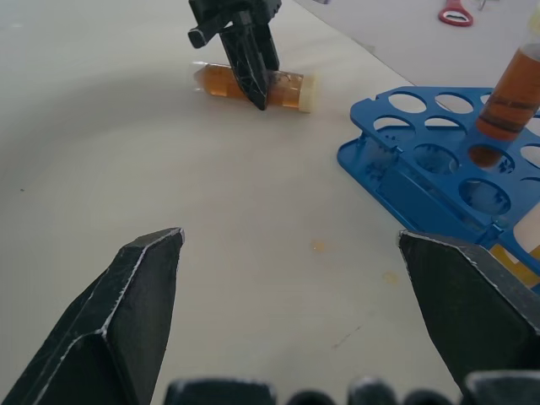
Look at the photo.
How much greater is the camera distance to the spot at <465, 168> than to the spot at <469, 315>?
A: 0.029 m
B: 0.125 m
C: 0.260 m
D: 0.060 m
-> B
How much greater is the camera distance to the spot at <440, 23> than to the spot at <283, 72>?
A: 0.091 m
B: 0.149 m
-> B
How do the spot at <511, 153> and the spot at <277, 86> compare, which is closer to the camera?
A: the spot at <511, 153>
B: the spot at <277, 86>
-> A
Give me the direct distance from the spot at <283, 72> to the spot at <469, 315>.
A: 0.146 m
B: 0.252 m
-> B
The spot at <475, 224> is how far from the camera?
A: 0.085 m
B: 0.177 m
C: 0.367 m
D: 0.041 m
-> B
